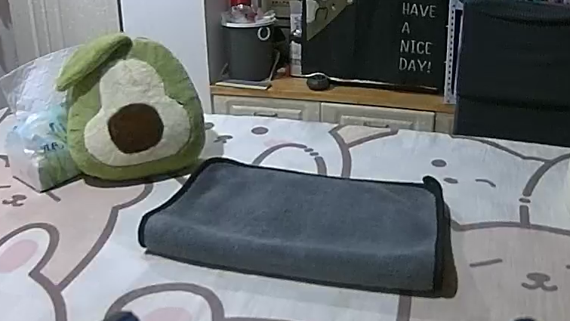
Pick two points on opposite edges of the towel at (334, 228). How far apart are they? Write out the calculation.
True span ~ 30.2 cm
Endpoints: (148, 212), (450, 238)
Apparent span = sqrt((450 - 148)**2 + (238 - 212)**2) = 303 px
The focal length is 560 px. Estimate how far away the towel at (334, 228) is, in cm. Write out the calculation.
Depth = focal length * true span / apparent span = 560 * 30.2 / 303 = 55.8 cm
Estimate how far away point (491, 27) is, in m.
1.247
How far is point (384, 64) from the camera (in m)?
2.312
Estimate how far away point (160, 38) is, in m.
2.372
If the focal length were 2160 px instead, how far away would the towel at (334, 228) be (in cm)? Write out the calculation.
Depth = focal length * true span / apparent span = 2160 * 30.2 / 303 = 215.3 cm
